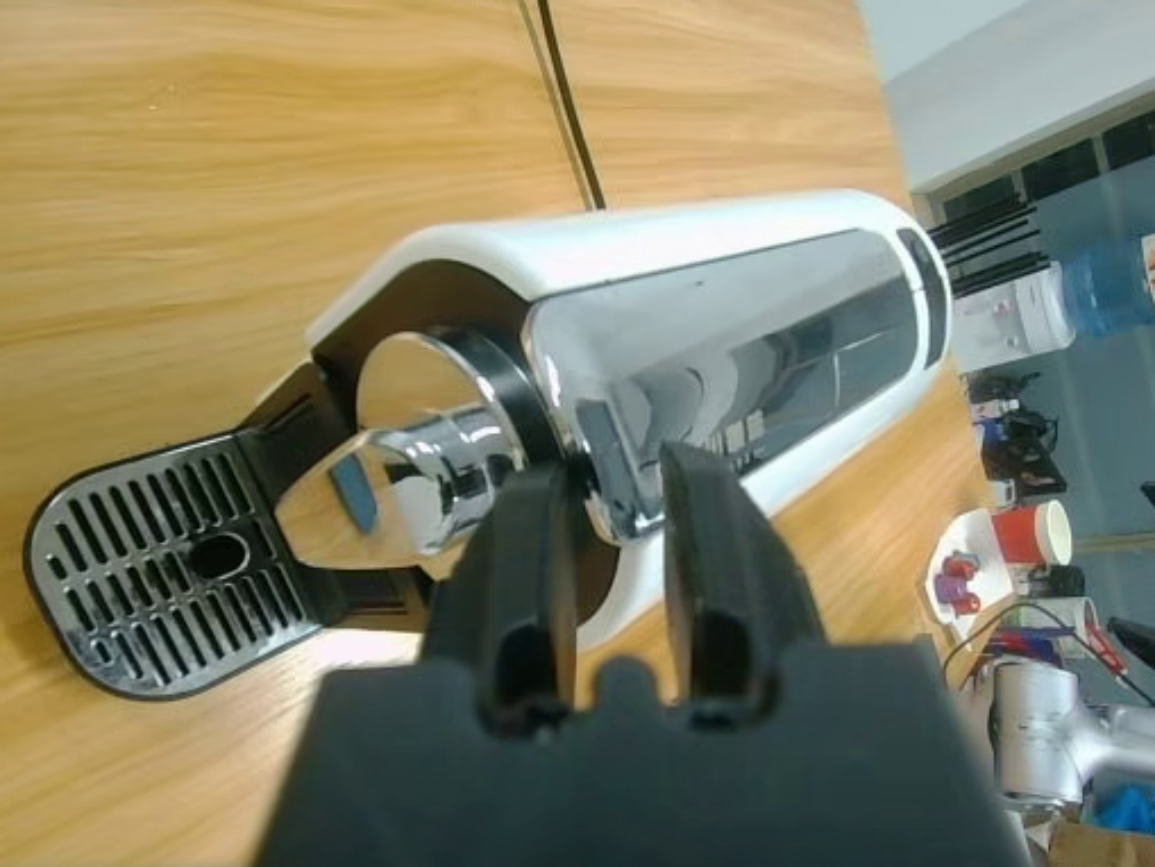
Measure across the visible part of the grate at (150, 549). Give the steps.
True size ≈ 8.2 cm
Endpoints: (109, 467), (217, 682)
Size in pixels = √((217 - 109)² + (682 - 467)²) = 241 px
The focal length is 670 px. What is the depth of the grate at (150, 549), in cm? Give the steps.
Depth = focal length × true size / size in pixels = 670 × 8.2 / 241 = 22.8 cm
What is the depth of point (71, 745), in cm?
23.0
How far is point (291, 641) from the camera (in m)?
0.260
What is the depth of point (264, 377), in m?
0.287
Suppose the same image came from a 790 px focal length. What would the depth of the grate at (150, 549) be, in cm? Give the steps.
Depth = focal length × true size / size in pixels = 790 × 8.2 / 241 = 26.9 cm
